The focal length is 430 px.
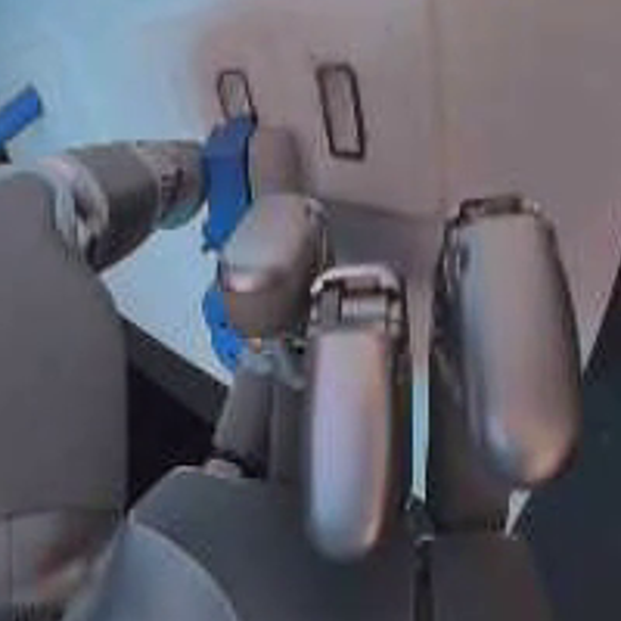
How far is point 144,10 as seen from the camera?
0.125 m

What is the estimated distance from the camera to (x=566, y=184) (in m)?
0.098

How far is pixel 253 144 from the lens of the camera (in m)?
0.121

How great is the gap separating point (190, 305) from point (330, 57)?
0.598ft

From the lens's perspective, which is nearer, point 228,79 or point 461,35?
point 461,35

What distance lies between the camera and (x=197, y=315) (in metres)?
0.261

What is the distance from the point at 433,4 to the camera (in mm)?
87

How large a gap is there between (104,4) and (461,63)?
13.0cm

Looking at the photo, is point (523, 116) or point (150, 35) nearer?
point (523, 116)

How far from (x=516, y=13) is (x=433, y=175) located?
4.0 cm

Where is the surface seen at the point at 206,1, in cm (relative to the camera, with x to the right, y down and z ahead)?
(-2.9, -7.5, 11.2)

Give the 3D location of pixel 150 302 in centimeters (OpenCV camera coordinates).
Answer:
(-11.7, -0.3, 29.8)

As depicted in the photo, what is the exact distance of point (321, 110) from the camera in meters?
0.116

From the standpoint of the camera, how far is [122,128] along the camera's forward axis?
0.573ft

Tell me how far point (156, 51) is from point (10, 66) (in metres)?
0.153

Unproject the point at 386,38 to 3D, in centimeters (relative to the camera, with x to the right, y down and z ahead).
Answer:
(2.1, -5.1, 9.5)

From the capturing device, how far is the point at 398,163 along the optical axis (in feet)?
0.375

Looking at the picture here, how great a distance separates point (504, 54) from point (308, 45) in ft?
0.166

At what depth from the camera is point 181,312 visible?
27.5 cm

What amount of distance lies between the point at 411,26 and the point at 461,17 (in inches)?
0.47
